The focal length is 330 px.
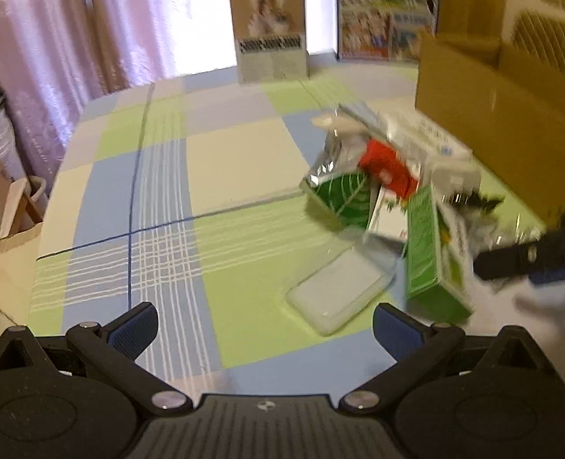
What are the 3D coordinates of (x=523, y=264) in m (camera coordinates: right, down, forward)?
(0.113, 0.017, 0.124)

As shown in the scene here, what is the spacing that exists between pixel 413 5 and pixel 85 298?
0.72 metres

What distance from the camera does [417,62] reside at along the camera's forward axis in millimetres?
600

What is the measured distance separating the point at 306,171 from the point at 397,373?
318 millimetres

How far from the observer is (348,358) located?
0.731 feet

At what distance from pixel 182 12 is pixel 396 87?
105.4 cm

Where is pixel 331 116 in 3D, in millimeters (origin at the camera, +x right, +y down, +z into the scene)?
(55, -123, 346)

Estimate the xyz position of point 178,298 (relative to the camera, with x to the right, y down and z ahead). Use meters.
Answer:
(-0.087, 0.058, 0.263)

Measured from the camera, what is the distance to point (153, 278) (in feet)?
0.92

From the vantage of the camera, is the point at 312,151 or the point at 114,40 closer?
the point at 312,151

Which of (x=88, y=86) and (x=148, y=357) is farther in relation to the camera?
(x=88, y=86)

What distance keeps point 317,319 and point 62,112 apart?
4.756 feet

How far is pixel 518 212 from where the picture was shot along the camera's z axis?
12.33 inches

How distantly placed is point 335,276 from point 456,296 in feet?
0.34

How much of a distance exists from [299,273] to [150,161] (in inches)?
10.08

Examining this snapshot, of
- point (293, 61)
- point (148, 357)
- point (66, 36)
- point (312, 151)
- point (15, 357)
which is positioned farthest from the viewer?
point (66, 36)

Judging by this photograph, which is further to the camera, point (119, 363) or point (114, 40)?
point (114, 40)

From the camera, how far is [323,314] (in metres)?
0.25

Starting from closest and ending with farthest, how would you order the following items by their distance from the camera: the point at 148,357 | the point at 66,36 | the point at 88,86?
the point at 148,357
the point at 66,36
the point at 88,86

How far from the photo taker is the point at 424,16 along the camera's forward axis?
51.9cm

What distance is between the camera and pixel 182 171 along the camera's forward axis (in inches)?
15.10

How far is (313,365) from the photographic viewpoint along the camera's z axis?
0.22 meters

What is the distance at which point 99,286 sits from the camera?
0.27 meters
